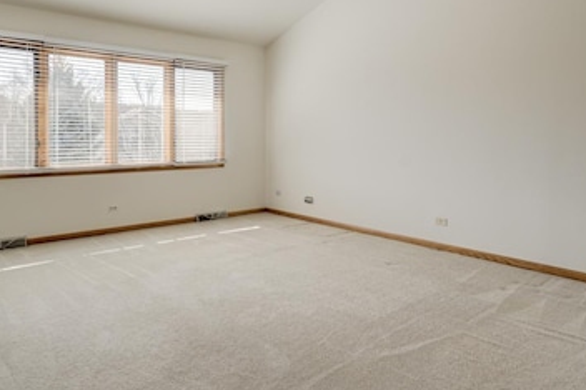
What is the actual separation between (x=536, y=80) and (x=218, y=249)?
340cm

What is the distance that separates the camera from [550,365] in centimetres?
256

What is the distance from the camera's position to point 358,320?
3.05 metres

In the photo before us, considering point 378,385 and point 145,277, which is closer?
point 378,385

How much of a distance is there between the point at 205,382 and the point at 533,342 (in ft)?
6.26

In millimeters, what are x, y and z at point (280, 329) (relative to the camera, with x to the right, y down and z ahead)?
(-88, 805, 2879)

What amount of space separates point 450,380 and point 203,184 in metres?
4.42

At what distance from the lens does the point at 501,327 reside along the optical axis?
303cm

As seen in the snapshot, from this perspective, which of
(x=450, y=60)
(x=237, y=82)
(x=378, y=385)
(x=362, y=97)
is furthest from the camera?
(x=237, y=82)

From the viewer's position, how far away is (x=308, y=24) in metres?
5.96

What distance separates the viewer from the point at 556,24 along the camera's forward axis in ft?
12.7

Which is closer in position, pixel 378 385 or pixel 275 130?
pixel 378 385

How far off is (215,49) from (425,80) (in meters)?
2.92

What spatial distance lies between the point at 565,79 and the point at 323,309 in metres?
2.83

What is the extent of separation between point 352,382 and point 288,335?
1.88 feet

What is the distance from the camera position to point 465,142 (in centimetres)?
458

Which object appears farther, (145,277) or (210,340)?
(145,277)

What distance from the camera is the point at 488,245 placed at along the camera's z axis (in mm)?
4550

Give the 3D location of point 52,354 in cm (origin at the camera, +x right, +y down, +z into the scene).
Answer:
(-131, 85, 247)

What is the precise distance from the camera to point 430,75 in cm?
474

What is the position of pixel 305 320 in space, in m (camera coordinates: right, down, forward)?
(0.07, 0.79, 3.01)

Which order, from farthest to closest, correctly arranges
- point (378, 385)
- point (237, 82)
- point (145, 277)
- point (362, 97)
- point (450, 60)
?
point (237, 82), point (362, 97), point (450, 60), point (145, 277), point (378, 385)

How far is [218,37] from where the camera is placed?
6.05 meters
